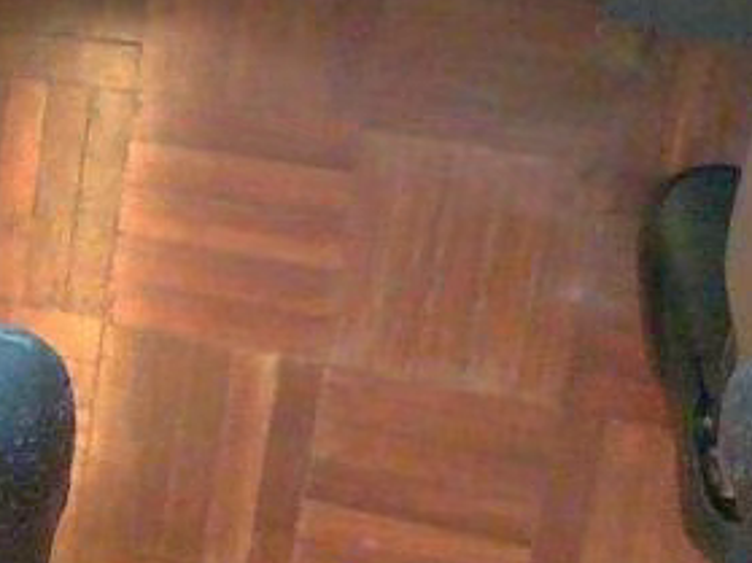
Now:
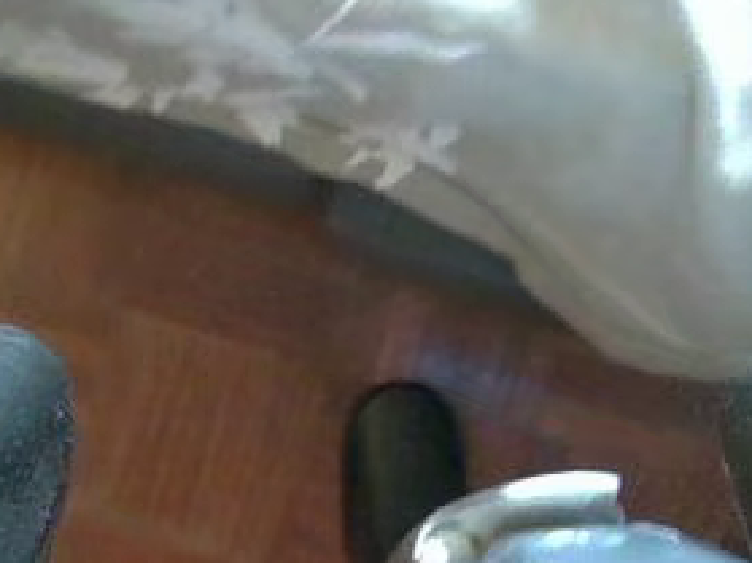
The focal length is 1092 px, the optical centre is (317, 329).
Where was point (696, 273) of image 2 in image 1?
out of view
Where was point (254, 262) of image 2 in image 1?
[510, 53]
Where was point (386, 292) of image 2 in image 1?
[671, 64]
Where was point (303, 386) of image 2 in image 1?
[582, 189]
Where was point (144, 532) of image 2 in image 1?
[418, 377]
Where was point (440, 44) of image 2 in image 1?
out of view
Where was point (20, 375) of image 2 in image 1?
on the gripper
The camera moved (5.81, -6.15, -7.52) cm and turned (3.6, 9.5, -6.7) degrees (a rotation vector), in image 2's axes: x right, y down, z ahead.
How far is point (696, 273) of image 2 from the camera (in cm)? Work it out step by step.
Match in image 1: out of view, so can't triangulate
Estimated depth ≈ 29.6 cm
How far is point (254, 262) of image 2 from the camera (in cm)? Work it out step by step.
Match in image 1: (510, 53)
Lens distortion: small
Without the rotation = (510, 53) rotated by (-3.6, -9.5, 6.7) degrees = (352, 142)
Shift in y = 142 − 262 = -120 px
Pixels from centre = 142 − 329 = -187 px
Depth = (focal length × move down − pixels from centre × move ahead) / shift = (1092 × (-6.15) − (-187) × (-7.52)) / (-120) = (-6715.8 − 1406.24) / (-120) = -8122.04 / (-120) = 67.7 cm
